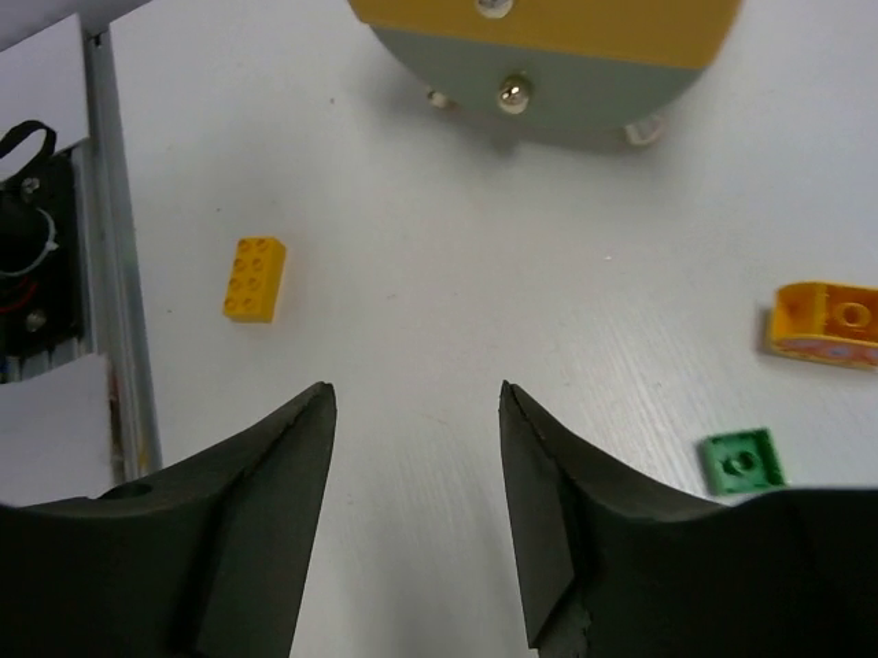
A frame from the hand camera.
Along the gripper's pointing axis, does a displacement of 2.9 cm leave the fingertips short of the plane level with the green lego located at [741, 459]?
yes
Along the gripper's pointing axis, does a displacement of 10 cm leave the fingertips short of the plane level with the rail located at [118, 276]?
yes
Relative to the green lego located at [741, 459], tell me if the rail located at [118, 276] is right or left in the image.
left
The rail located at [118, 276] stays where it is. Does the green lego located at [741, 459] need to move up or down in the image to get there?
up
